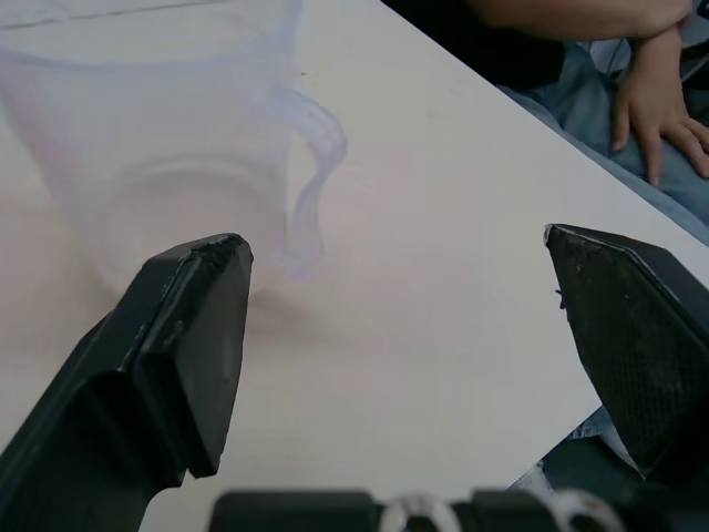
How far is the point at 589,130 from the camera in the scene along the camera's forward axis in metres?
0.63

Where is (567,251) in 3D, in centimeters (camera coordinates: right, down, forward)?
(4.5, -0.3, 9.0)

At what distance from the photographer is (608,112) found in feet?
2.10

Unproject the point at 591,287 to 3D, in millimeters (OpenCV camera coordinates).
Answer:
(44, 5, 80)

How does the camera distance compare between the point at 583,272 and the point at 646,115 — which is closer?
the point at 583,272

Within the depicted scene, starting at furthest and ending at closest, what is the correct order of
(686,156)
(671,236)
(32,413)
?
1. (686,156)
2. (671,236)
3. (32,413)

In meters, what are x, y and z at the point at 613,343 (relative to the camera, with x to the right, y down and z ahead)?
(0.044, 0.014, 0.073)

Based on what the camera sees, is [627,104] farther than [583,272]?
Yes

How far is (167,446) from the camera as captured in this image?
61 mm

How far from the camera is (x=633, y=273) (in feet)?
0.22

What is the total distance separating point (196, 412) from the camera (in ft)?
0.21

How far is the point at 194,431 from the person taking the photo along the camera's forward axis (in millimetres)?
63

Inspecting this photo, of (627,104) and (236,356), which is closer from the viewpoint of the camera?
(236,356)

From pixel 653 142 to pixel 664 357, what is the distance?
67.5 cm

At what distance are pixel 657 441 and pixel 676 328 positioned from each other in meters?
0.02

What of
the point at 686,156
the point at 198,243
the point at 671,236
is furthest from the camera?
the point at 686,156

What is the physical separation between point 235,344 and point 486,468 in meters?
0.13

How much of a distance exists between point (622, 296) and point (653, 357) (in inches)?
0.44

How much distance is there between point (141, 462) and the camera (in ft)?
0.20

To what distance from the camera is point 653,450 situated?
0.209 ft

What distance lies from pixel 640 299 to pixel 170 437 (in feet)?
0.24

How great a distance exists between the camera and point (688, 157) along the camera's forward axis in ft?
1.94
